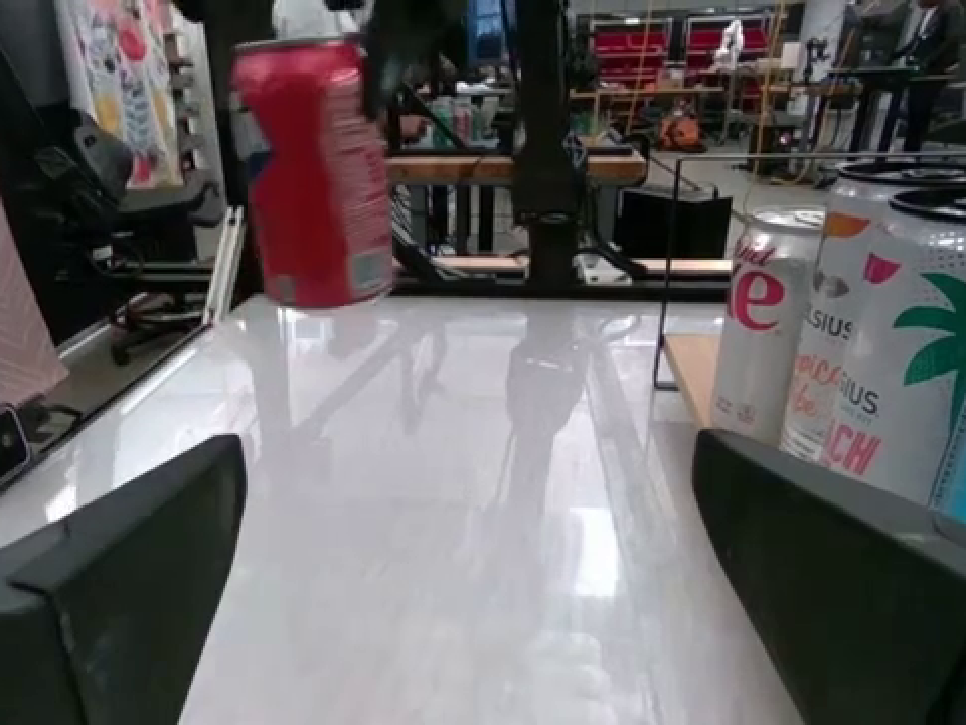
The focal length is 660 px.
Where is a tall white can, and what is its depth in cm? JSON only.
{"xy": [872, 180], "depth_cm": 23.2}
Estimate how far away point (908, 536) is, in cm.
6.9
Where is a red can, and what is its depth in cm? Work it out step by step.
Pixel: (308, 139)
Endpoints: (250, 184), (382, 157)
Size in pixels = √((382 − 250)² + (184 − 157)²) = 135 px
Actual size ≈ 5.8 cm
Distance from the camera = focal length × actual size ÷ size in pixels = 660 × 5.8 ÷ 135 = 28.4 cm
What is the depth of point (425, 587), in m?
0.33
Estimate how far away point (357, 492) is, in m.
0.41
